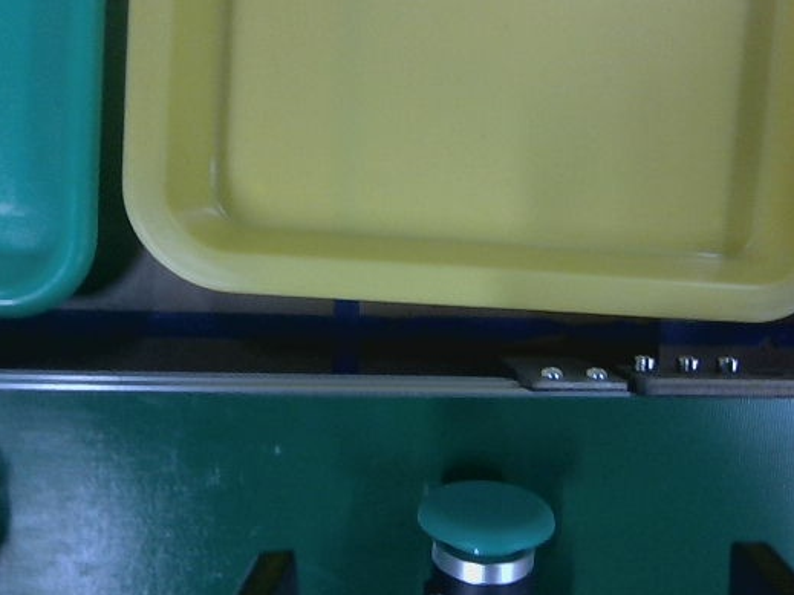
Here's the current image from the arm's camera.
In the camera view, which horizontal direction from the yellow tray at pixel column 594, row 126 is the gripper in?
left
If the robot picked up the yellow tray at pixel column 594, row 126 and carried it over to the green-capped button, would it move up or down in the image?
down
